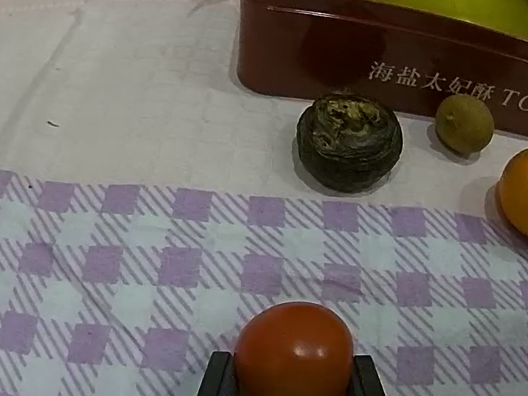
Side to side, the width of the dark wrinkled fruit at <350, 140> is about 3.7 centimeters.
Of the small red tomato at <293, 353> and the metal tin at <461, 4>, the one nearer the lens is the small red tomato.
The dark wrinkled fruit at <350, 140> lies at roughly 14.9 centimeters from the camera.
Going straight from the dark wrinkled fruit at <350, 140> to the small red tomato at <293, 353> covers 7.8 centimeters.
